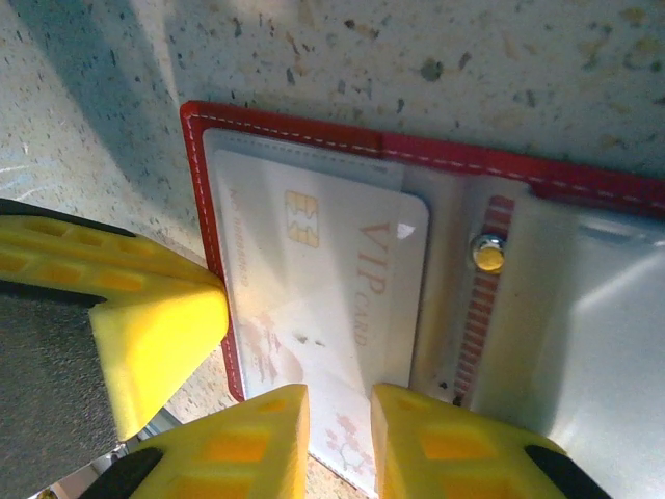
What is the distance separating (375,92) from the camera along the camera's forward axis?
7.1cm

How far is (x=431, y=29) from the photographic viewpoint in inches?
2.40

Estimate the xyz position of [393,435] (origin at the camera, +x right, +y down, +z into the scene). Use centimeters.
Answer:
(1.0, 3.0, 6.7)

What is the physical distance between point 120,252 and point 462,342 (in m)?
0.093

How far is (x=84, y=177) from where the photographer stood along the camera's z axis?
6.81 inches

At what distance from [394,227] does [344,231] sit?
0.48 inches

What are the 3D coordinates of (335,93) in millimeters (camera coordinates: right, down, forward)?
(0, -30, 77)

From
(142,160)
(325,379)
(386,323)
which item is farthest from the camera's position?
(142,160)

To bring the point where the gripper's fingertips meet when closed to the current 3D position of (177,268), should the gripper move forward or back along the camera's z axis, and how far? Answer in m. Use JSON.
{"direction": "forward", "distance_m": 0.022}

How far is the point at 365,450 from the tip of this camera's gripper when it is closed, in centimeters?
3.0

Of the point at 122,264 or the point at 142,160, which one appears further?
the point at 142,160

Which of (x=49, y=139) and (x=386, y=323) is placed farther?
(x=49, y=139)

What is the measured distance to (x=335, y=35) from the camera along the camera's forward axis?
7.2 centimetres

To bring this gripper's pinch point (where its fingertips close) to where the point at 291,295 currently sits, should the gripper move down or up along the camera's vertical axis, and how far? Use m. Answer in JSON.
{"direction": "up", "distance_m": 0.024}

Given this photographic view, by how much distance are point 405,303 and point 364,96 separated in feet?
0.134

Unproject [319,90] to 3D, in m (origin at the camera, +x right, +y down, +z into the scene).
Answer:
(-0.003, -0.032, 0.079)

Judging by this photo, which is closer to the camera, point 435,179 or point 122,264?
point 435,179

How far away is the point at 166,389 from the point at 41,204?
0.193 meters

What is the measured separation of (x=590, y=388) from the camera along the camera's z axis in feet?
0.213

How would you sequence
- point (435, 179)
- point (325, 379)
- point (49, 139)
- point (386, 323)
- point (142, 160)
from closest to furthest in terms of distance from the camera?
point (435, 179), point (386, 323), point (325, 379), point (142, 160), point (49, 139)

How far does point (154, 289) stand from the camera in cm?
9.9

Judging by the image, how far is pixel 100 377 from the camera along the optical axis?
0.087m

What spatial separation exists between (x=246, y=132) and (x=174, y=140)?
3.8cm

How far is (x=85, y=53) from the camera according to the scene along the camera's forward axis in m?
0.131

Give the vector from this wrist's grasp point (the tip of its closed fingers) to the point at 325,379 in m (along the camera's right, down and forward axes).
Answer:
(-0.004, 0.000, 0.018)

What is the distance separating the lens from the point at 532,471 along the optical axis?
5.6 centimetres

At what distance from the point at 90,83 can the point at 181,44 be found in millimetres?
59
